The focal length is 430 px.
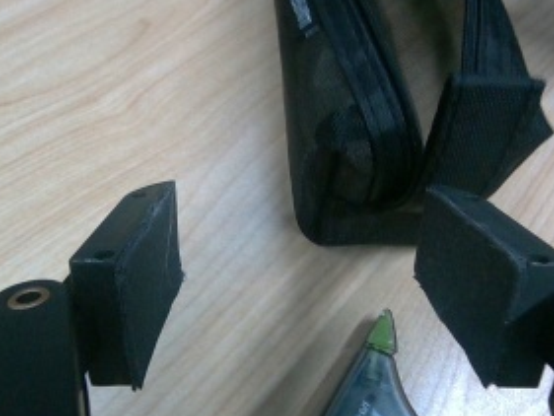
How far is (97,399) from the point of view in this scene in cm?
12.8

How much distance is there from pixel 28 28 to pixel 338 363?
22.3cm

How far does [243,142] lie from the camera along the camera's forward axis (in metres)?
0.18

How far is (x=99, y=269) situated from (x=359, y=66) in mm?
80

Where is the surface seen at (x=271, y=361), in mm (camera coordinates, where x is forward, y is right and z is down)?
(137, -2, 49)

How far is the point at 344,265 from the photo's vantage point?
0.16m

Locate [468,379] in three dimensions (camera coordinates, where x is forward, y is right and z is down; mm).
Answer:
(138, 60, 54)

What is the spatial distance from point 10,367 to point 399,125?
0.297ft

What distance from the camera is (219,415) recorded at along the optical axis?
0.13 m

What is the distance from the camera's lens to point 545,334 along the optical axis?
0.07m

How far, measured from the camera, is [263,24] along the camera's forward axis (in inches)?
8.97

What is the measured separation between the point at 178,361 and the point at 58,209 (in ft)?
0.25

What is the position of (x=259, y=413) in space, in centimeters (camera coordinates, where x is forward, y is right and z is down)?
(12.9, -0.6, 6.2)

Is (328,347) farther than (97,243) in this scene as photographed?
Yes

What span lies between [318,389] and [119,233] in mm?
87

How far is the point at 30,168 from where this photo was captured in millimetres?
171

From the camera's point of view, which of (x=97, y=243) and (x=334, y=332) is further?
(x=334, y=332)

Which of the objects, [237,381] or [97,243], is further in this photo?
[237,381]

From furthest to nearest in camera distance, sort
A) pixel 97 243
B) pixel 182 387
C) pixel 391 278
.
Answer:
pixel 391 278
pixel 182 387
pixel 97 243

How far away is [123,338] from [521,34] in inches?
10.02

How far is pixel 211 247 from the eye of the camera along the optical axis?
0.16 meters

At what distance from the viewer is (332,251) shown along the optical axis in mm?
159

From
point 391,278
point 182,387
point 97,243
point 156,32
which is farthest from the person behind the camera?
point 156,32
